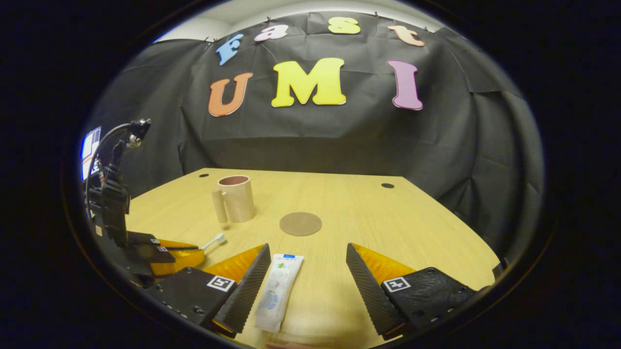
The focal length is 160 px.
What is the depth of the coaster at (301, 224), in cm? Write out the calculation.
Physical size ≈ 9.5 cm
Edges: (279, 224), (321, 224)
Size in the image = 321 - 279 = 42 px
Distance from the camera = focal length · physical size / size in the image = 160 · 9.5 / 42 = 36.2 cm
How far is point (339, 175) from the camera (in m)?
0.681
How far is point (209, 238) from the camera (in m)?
0.253
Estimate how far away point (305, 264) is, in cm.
21.6
